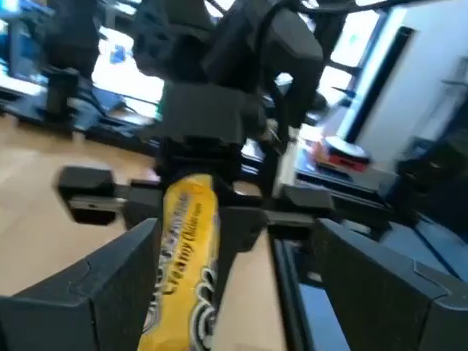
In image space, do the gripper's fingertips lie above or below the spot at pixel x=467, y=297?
Above.
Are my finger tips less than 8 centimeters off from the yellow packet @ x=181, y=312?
Yep.
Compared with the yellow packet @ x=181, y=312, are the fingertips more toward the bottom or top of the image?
Top.
